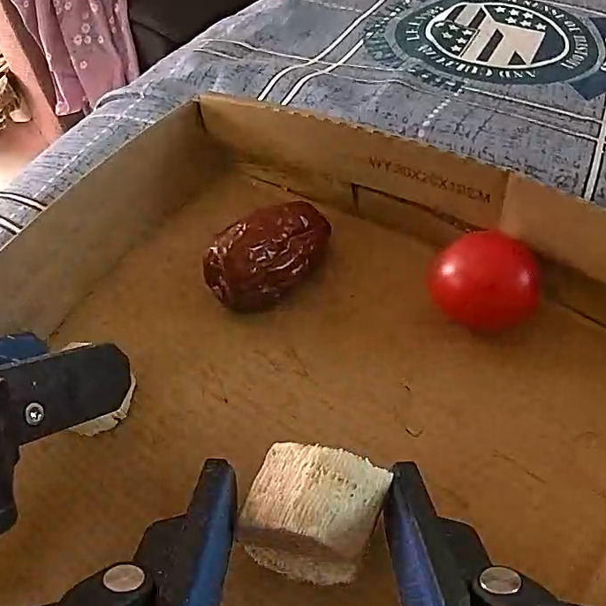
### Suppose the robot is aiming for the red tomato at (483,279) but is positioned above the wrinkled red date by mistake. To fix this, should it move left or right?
right

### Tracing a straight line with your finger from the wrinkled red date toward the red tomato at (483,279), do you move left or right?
right

